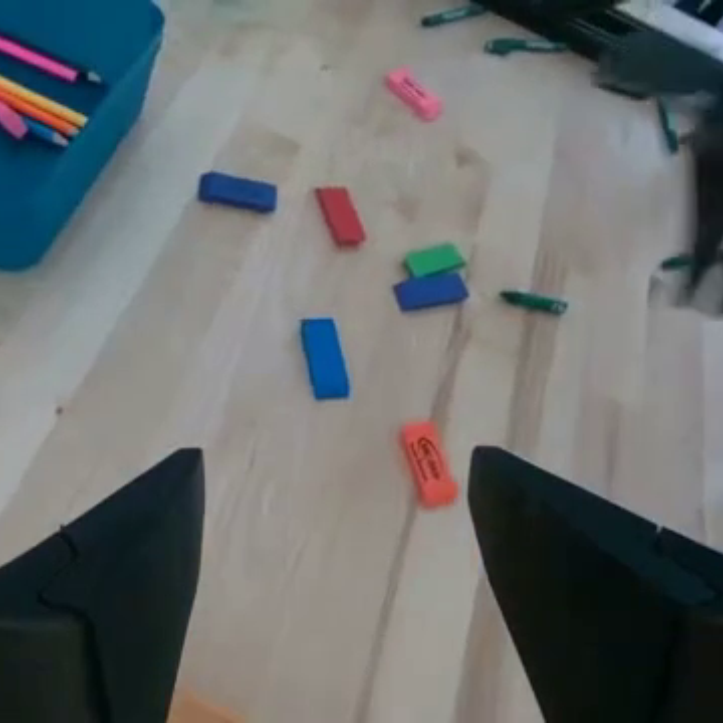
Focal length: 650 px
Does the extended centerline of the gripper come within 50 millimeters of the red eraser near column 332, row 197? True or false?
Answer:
True.
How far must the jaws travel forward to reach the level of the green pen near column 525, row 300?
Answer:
337 millimeters ahead.
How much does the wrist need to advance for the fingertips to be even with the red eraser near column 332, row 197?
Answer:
The red eraser near column 332, row 197 is 357 millimeters ahead.
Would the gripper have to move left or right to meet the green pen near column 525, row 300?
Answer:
I'd say right.
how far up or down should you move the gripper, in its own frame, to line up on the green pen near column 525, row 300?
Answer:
It's 53 millimeters down in the gripper's frame.
